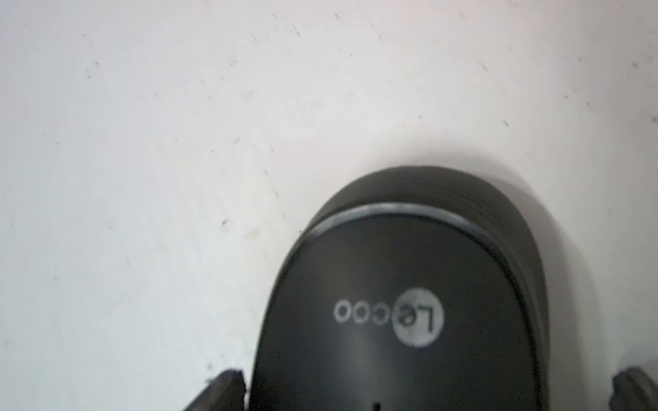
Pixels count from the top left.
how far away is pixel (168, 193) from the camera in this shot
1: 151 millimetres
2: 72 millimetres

1

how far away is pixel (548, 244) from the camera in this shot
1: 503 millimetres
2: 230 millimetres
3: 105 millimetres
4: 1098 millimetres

3

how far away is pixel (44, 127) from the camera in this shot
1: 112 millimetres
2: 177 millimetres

2

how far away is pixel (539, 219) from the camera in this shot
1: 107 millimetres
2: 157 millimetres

1

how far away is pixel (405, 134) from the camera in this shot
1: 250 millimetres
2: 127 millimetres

2

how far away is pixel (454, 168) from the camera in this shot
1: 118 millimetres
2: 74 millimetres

1

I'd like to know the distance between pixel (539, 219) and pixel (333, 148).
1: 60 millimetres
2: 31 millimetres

1

